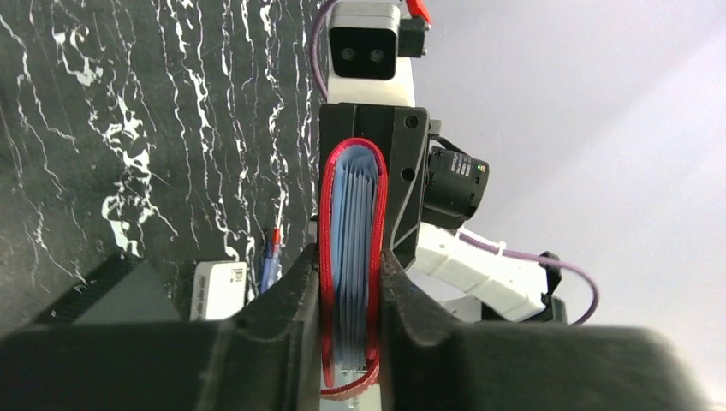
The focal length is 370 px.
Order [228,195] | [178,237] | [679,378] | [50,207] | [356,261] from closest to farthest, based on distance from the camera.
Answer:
[679,378], [356,261], [50,207], [178,237], [228,195]

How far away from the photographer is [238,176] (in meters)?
0.494

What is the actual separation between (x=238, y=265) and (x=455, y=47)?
56.3 centimetres

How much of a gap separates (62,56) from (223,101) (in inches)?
7.48

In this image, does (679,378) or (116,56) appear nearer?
(679,378)

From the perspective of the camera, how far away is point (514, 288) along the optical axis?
388 millimetres

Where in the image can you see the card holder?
[353,171]

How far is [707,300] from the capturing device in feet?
2.177

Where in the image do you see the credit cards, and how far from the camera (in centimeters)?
(351, 248), 12.4 centimeters

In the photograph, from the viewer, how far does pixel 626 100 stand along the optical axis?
0.637 m

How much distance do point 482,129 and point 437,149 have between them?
0.458 m

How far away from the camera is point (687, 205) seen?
0.638 metres

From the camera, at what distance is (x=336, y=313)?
122mm

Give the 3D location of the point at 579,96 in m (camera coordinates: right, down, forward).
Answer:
(0.401, -0.203, 0.660)

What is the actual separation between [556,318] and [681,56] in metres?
0.529

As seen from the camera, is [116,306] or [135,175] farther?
[135,175]

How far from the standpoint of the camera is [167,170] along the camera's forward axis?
0.379m

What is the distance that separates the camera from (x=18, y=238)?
0.257 meters

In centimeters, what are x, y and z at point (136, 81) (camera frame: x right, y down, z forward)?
(-20.3, -11.8, 33.9)
